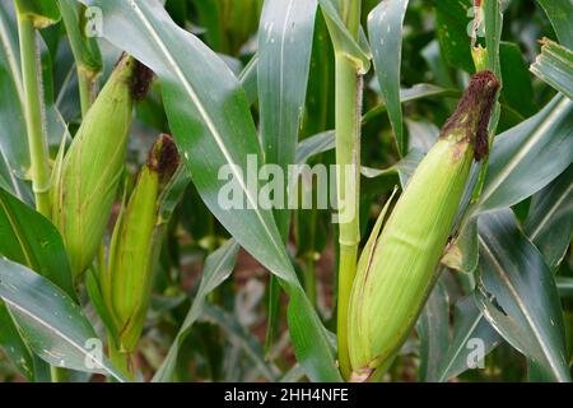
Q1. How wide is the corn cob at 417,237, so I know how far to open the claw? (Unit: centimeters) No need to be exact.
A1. 5 cm

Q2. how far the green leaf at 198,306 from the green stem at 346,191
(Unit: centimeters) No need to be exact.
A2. 23 cm

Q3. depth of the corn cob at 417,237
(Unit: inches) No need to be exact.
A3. 39 in

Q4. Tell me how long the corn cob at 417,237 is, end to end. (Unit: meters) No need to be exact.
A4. 0.26 m

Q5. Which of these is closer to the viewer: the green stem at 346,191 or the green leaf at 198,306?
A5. The green stem

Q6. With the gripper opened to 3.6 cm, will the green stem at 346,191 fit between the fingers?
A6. Yes

